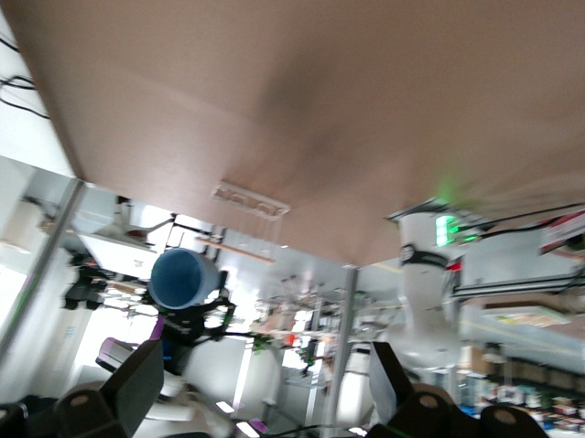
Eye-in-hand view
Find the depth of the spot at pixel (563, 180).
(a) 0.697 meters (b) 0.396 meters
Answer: (a) 0.697 meters
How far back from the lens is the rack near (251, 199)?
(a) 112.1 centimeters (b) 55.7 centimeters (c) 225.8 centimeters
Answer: (a) 112.1 centimeters
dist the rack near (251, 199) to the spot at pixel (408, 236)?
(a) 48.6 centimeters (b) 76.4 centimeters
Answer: (a) 48.6 centimeters
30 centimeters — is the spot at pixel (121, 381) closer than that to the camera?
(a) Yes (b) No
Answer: (a) Yes
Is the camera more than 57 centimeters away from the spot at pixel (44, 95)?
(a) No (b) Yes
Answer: (b) Yes
